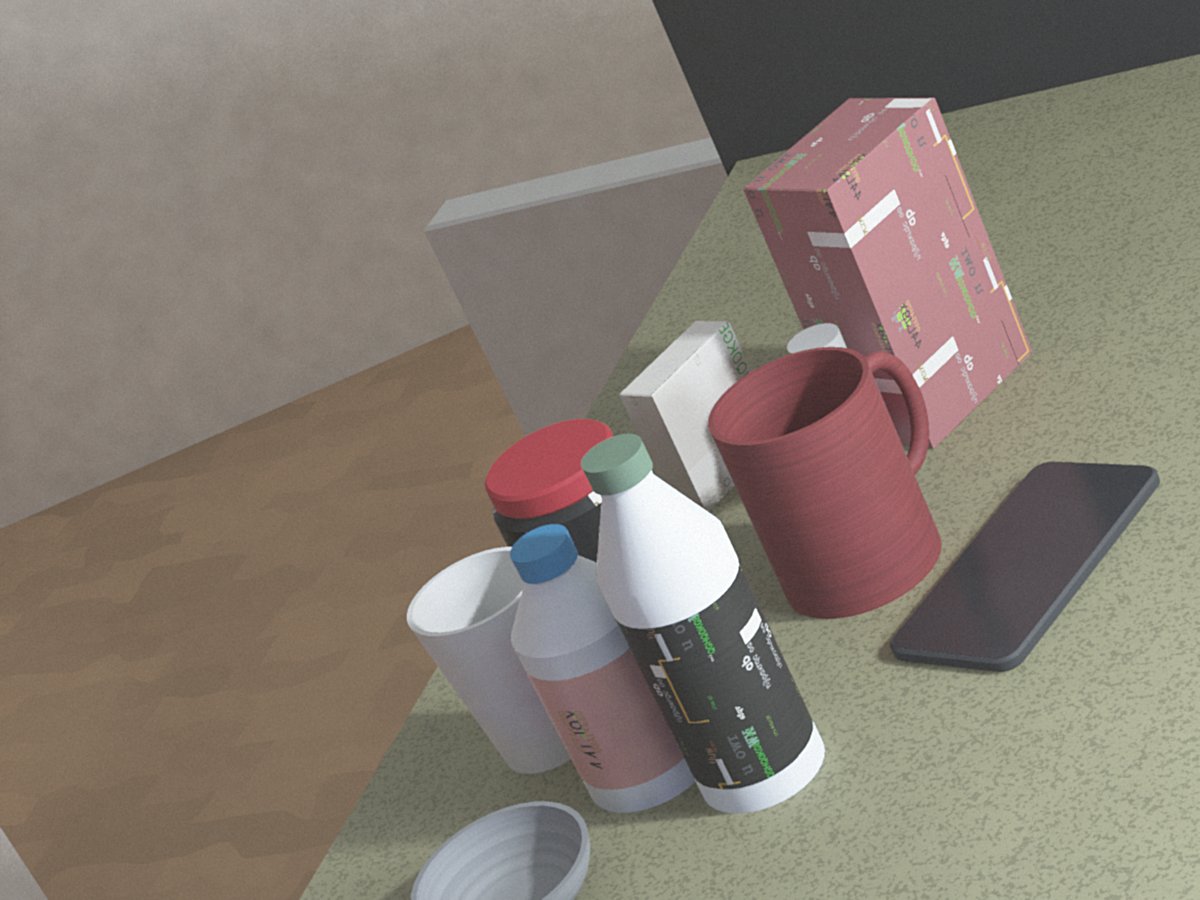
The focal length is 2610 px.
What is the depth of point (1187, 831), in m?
1.106
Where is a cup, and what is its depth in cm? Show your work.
Position in the image: (487, 656)
Edges: (455, 563), (509, 766)
Span in the image = sqrt((509 - 455)^2 + (766 - 563)^2) = 210 px
Actual span ≈ 10.8 cm
Depth = focal length * actual span / span in the image = 2610 * 10.8 / 210 = 134.2 cm
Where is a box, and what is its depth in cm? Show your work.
Position in the image: (893, 254)
Edges: (827, 117), (958, 423)
Span in the image = sqrt((958 - 827)^2 + (423 - 117)^2) = 333 px
Actual span ≈ 18.7 cm
Depth = focal length * actual span / span in the image = 2610 * 18.7 / 333 = 146.6 cm
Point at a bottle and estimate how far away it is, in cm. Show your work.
Position in the image: (699, 636)
Edges: (604, 440), (779, 801)
Span in the image = sqrt((779 - 604)^2 + (801 - 440)^2) = 401 px
Actual span ≈ 19.5 cm
Depth = focal length * actual span / span in the image = 2610 * 19.5 / 401 = 126.9 cm
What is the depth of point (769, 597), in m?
1.398
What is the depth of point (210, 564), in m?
3.674
